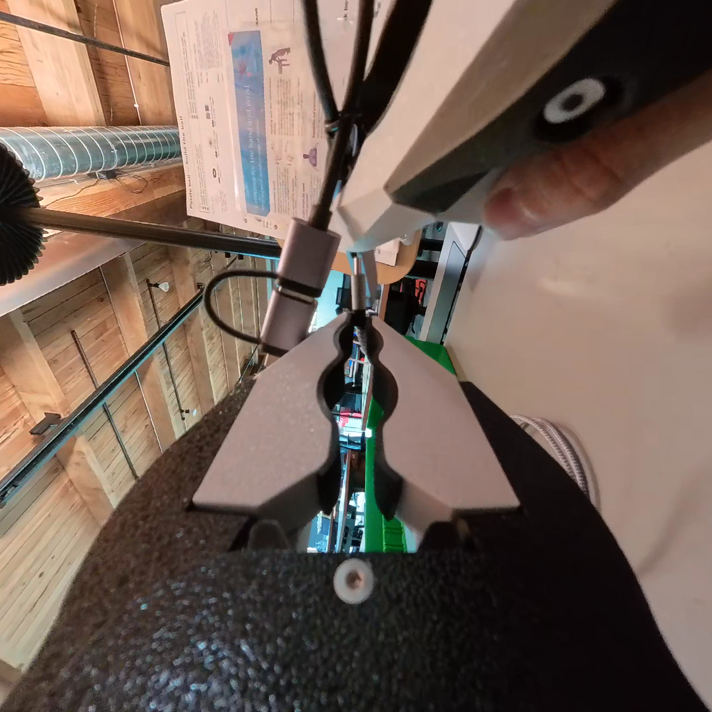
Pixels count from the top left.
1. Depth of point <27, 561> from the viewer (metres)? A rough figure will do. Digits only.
2.90
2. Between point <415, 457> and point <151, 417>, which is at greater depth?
point <151, 417>
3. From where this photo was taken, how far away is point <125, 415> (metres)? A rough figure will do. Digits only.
4.01
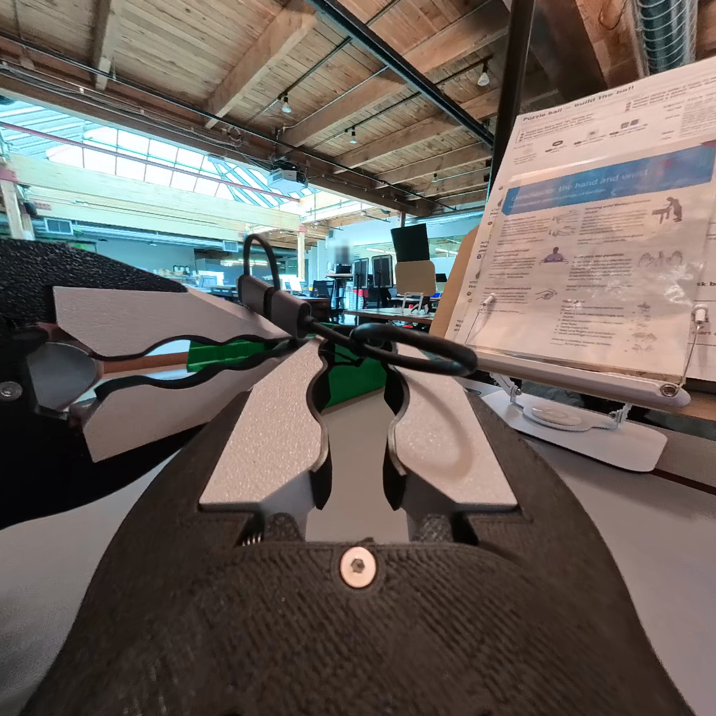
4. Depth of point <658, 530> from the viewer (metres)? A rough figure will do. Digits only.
0.24
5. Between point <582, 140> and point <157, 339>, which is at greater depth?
point <582, 140>
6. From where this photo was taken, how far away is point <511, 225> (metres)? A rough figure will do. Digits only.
0.44
